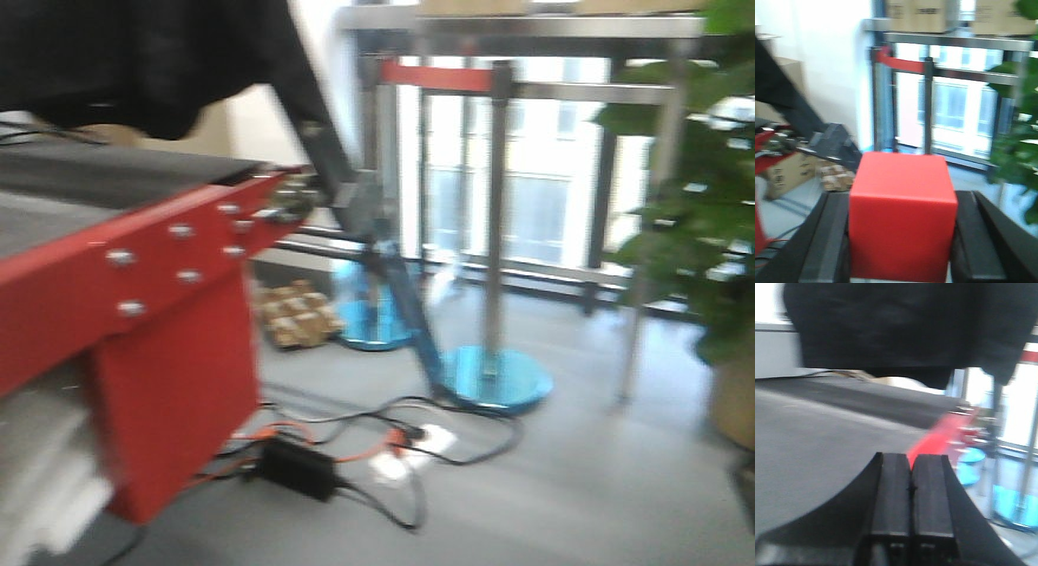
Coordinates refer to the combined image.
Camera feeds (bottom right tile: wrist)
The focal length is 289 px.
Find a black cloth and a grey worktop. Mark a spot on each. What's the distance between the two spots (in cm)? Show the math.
Black cloth: at (912, 324), depth ~ 65.9 cm
Grey worktop: at (794, 436), depth ~ 49.1 cm
Gap across the image ~ 31.3 cm
Depth gap = 65.9 - 49.1 = 16.8 cm
Distance = sqrt(gap across the image**2 + depth gap**2) = sqrt(31.3**2 + 16.8**2) = 35.5 cm
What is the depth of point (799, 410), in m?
0.606
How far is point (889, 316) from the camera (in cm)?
66.5
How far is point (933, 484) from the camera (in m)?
0.095
